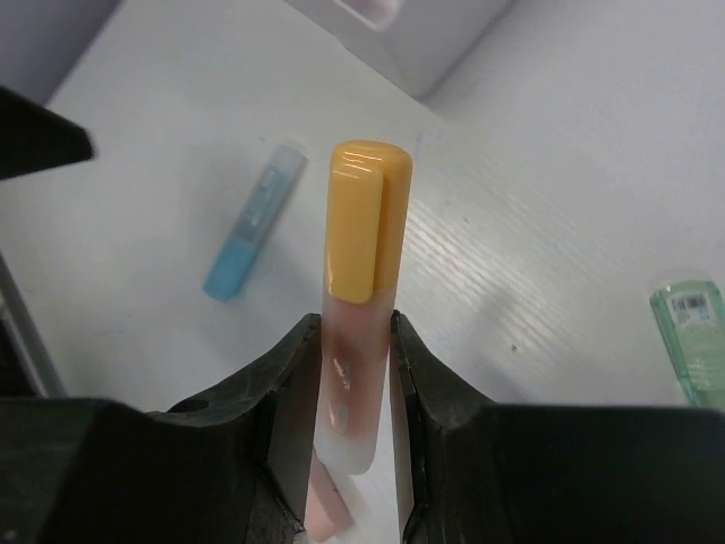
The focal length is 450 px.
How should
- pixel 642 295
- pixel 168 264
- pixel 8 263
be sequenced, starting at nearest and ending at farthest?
1. pixel 642 295
2. pixel 168 264
3. pixel 8 263

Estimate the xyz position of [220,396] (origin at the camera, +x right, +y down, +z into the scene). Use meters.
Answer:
(-0.028, 0.023, 0.081)

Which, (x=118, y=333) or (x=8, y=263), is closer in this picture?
(x=118, y=333)

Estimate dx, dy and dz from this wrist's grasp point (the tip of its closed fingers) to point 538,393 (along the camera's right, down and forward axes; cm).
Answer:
(9.2, 4.5, 7.9)

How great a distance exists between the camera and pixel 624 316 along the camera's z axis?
221mm

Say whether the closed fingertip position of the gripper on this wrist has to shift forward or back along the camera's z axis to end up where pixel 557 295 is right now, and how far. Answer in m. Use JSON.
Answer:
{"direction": "forward", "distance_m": 0.085}

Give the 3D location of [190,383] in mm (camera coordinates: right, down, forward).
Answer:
(-129, 82, 315)

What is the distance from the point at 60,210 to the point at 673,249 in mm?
487

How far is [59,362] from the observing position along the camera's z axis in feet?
1.225

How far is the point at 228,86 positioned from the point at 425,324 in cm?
25.5

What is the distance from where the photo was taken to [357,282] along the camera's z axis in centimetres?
12.2

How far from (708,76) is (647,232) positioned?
8.8 cm

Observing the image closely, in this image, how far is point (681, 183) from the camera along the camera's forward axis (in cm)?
22.3

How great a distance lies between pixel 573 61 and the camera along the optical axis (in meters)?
0.256

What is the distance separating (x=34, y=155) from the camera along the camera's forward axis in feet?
0.569

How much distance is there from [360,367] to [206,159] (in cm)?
27.8

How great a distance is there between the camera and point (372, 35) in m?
0.243

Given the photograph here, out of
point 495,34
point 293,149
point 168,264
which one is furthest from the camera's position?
point 168,264

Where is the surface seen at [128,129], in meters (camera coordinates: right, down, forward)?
(-0.221, -0.126, 0.399)

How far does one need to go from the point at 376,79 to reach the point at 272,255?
0.463ft

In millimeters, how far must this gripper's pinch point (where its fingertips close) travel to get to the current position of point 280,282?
164

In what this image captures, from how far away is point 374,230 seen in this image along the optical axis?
0.379 ft

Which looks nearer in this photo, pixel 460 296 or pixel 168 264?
pixel 460 296

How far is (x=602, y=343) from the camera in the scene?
0.222m

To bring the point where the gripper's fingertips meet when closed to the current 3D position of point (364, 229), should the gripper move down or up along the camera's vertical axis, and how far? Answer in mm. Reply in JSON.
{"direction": "up", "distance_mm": 29}

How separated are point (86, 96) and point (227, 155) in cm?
20.8

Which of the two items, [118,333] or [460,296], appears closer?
[460,296]
